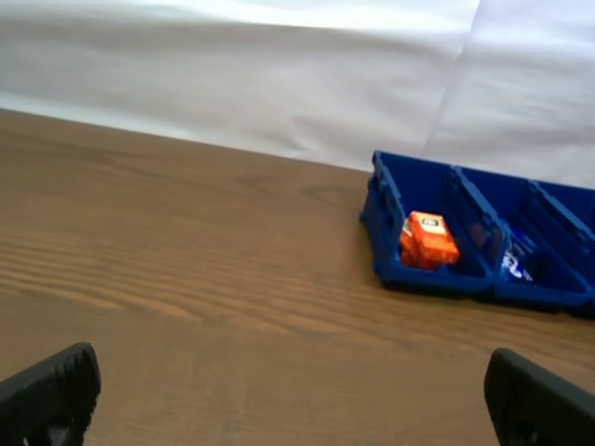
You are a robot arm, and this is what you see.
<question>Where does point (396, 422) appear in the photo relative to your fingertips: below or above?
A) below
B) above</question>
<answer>A) below</answer>
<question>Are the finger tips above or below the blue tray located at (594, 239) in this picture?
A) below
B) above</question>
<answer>A) below</answer>
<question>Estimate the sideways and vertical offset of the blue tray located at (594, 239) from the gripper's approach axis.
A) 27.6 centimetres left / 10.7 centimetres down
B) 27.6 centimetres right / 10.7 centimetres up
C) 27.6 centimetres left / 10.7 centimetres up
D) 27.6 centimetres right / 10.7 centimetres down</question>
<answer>D) 27.6 centimetres right / 10.7 centimetres down</answer>
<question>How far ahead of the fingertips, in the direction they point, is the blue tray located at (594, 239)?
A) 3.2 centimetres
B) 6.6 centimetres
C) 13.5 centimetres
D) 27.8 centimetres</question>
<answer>D) 27.8 centimetres</answer>
